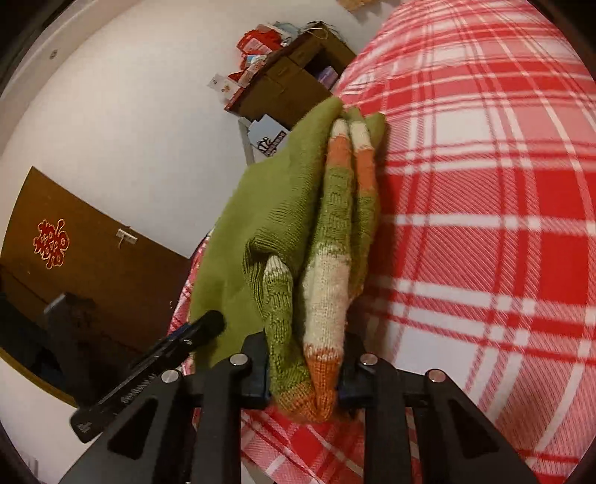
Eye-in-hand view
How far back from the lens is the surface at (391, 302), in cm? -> 10.6 cm
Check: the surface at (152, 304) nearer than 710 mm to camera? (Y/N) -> N
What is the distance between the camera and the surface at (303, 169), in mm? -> 143 mm
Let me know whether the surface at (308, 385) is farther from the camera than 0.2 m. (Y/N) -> N
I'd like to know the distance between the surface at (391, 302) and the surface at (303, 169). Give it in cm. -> 9.8 cm
